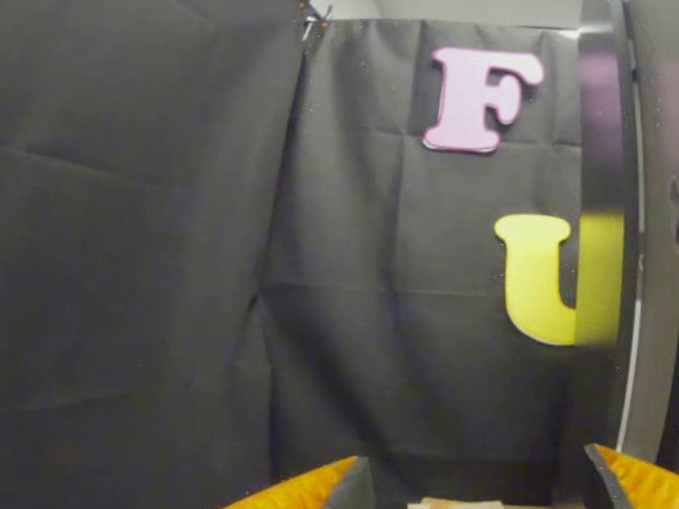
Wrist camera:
> The surface at column 218, row 373 and the surface at column 454, row 190: distance?
24.9 in.
> The surface at column 353, row 375 and the surface at column 444, row 96: distance?
28.9 in.
> The surface at column 432, row 508 and the surface at column 338, row 215: distance?
27.0 in.
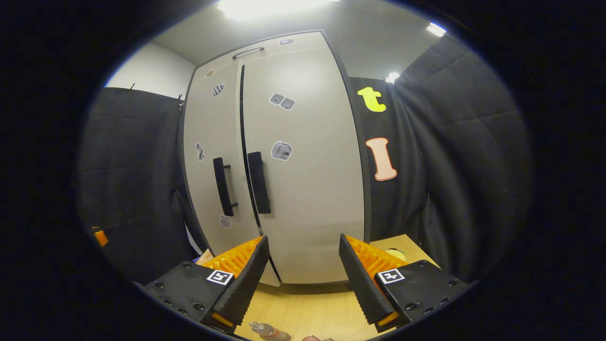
> The surface at column 232, row 150 and the surface at column 411, row 205: distance?
42.6 in.
> The surface at column 396, row 213 and the surface at column 298, row 132: distance?
37.3 in.
> The surface at column 384, row 174 and the surface at column 414, row 240: distance?
24.7 in.
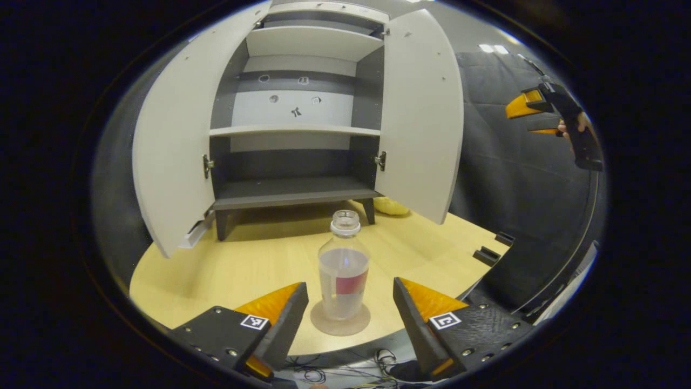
> The surface at column 316, row 197 and the surface at column 280, row 112: distance?
17.6 in.
> The surface at column 469, row 165 and the surface at column 345, row 69: distance?
35.4 in.
> The surface at column 372, row 179 and the surface at column 224, row 228: distance?
18.8 in.
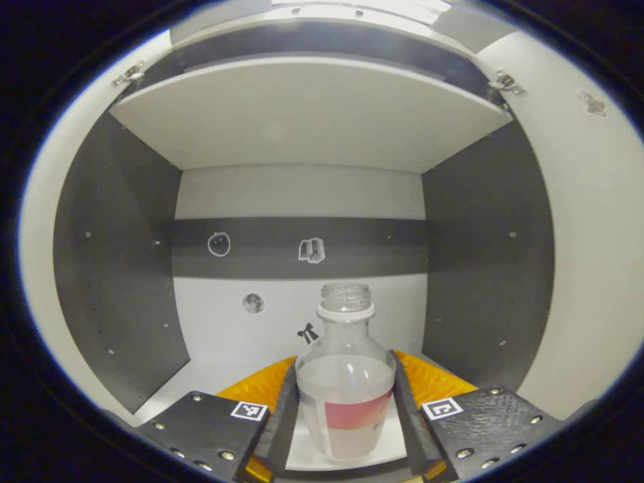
> The surface at column 328, row 296 and the surface at column 221, row 292: distance?
12.7 in.
> The surface at column 426, row 370 and the surface at column 387, row 354: distance?
1.0 in.
> The surface at column 362, row 98 and the surface at column 486, row 216: distance?
9.8 in.
